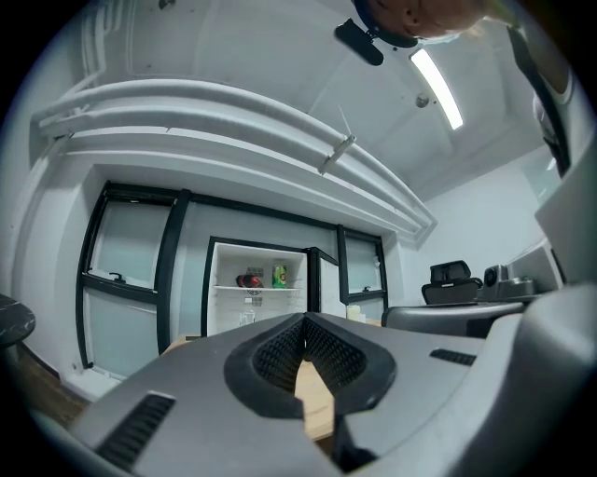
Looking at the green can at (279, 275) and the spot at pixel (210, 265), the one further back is the green can at (279, 275).
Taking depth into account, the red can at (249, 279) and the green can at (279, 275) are 14.0 cm apart.
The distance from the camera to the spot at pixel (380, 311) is 177.7 cm.
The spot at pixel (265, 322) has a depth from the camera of 9.4 cm.
